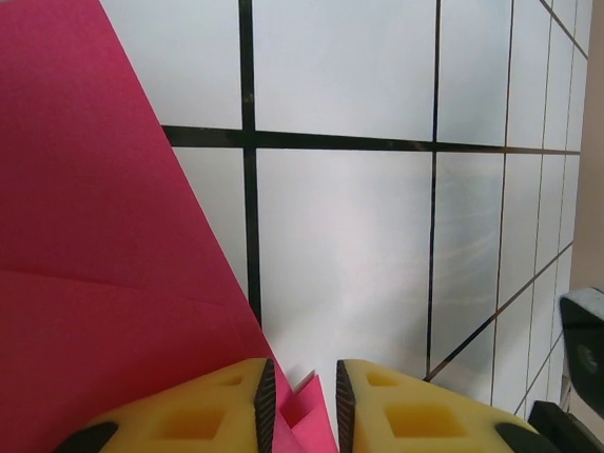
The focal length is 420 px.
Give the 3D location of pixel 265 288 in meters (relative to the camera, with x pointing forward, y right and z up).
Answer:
(0.101, -0.009, -0.015)

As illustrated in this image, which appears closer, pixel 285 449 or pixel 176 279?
pixel 176 279

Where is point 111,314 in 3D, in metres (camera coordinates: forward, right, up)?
(0.069, -0.032, -0.015)

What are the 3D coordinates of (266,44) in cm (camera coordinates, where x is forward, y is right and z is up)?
(9.5, -0.8, 4.1)

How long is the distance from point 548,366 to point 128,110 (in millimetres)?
477

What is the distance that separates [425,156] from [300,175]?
75mm

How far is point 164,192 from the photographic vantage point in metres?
0.074

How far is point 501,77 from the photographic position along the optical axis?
0.226 metres

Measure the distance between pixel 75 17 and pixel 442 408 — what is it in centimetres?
8.5

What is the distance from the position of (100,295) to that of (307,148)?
6.2cm

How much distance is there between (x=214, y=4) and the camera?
83 mm

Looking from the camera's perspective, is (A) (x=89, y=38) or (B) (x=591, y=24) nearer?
(A) (x=89, y=38)

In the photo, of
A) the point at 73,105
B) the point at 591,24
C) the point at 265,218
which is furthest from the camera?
the point at 591,24

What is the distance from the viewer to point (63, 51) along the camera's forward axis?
0.060 m

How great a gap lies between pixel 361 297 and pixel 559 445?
0.102 m

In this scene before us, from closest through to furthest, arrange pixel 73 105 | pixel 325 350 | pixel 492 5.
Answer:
pixel 73 105
pixel 325 350
pixel 492 5

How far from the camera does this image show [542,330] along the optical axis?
0.379 m

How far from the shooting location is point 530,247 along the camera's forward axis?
314 mm

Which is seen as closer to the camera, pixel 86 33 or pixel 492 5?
pixel 86 33

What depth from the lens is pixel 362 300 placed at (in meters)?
0.136

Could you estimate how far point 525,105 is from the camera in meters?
0.269

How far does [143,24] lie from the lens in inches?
2.85

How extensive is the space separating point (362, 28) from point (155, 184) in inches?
3.29
